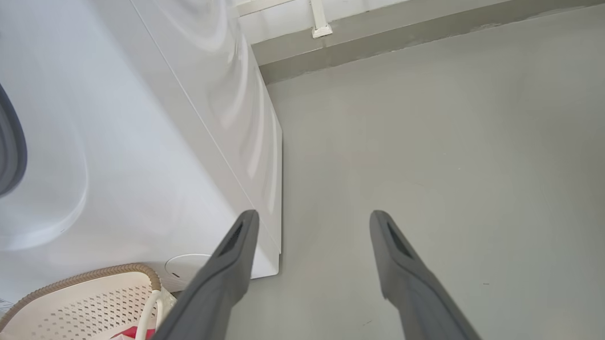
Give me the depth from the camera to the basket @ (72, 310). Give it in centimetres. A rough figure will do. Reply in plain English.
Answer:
Looking through the camera, the basket @ (72, 310) is about 44 centimetres away.
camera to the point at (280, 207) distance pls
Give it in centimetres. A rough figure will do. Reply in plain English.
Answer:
The camera sees the point at (280, 207) at a depth of 60 centimetres.
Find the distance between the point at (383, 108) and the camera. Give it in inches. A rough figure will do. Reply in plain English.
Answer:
In this image, the depth of the point at (383, 108) is roughly 32 inches.
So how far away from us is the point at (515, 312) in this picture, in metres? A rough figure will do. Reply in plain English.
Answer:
Relative to the camera, the point at (515, 312) sits at a depth of 0.36 metres.
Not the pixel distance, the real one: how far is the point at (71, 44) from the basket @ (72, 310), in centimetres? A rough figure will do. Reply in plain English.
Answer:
The real-world distance between the point at (71, 44) and the basket @ (72, 310) is approximately 45 centimetres.
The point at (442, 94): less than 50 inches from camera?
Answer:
yep
